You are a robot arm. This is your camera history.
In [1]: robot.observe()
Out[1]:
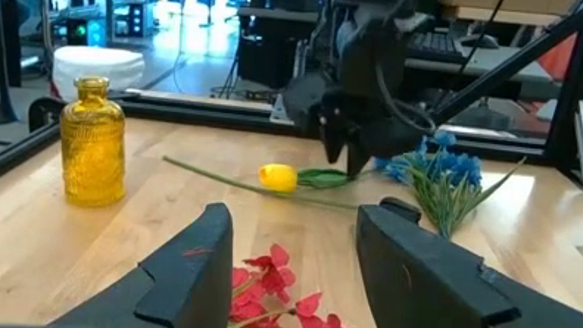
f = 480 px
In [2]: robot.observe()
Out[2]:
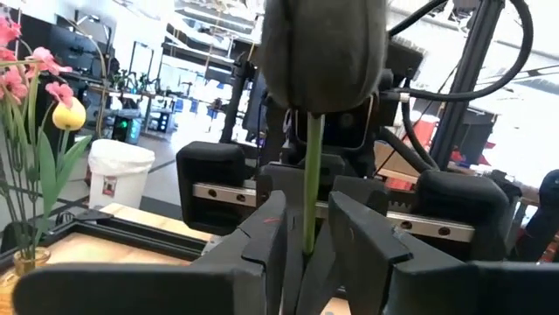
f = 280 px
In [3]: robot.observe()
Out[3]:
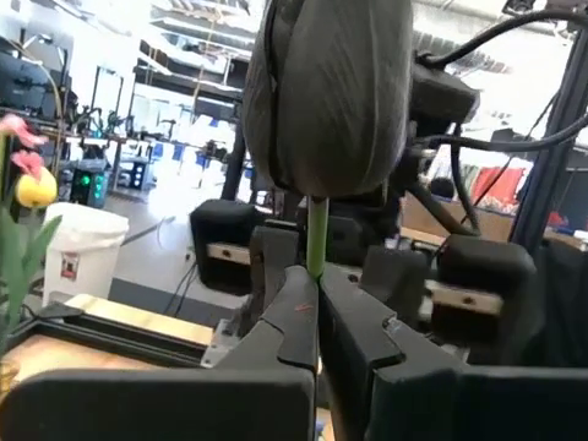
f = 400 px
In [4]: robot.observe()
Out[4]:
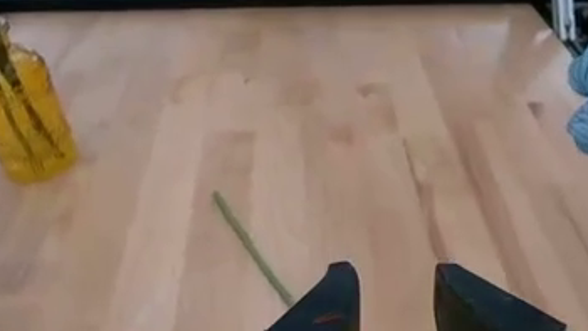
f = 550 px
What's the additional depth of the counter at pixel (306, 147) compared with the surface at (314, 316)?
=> Depth difference is 0.44 m.
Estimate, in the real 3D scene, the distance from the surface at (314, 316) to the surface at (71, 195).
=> It comes to 0.44 m.
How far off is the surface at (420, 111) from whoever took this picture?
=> Close to 0.55 m.
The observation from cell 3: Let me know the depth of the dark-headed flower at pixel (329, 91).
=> Approximately 0.08 m.
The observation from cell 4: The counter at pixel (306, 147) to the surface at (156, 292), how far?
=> Somewhere around 0.20 m.
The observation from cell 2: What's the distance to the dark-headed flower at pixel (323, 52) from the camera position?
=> Approximately 0.07 m.
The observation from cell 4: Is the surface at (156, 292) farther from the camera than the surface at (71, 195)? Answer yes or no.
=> No
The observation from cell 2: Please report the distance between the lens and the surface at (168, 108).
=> The surface at (168, 108) sits about 5.12 m away.
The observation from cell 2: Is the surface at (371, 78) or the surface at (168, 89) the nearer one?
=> The surface at (371, 78) sits closer.
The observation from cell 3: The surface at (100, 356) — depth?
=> Depth: 0.64 m.
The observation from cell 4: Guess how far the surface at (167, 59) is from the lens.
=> That's 0.66 m.
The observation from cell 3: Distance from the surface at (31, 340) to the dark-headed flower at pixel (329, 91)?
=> My estimate is 0.74 m.
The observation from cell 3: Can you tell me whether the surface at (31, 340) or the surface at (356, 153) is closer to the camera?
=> The closer one is the surface at (356, 153).
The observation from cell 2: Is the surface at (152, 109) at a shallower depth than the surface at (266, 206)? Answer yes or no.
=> No
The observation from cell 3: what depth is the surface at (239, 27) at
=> Roughly 4.90 m from the viewpoint.
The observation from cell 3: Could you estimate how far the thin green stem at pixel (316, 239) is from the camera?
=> The camera is 0.10 m from the thin green stem at pixel (316, 239).
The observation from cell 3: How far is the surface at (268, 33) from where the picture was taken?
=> Around 0.09 m.
